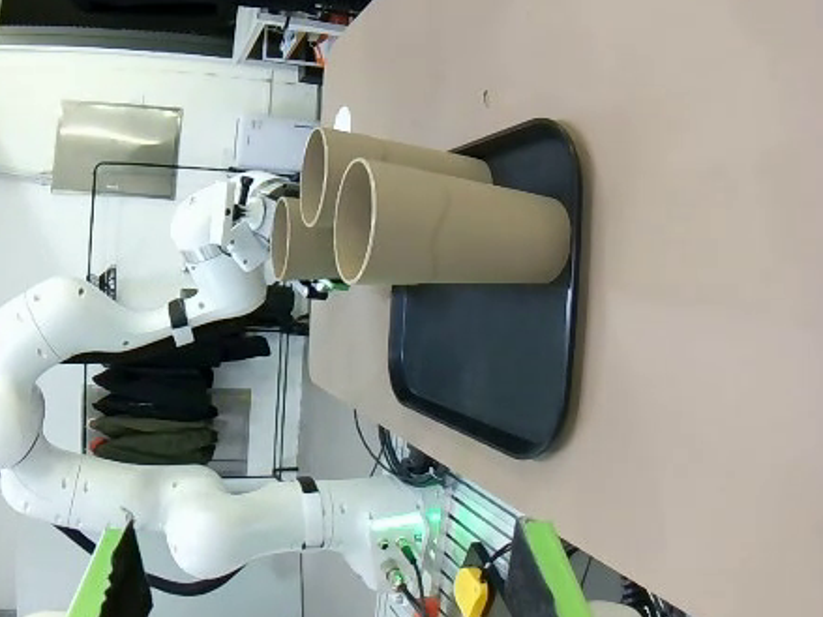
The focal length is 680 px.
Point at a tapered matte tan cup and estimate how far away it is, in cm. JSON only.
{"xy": [411, 225], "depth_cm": 42.0}
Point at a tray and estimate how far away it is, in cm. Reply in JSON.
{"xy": [482, 355], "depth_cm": 59.3}
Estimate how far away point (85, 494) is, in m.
0.925
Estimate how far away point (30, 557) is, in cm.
404.7
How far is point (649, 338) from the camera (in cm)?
38.7
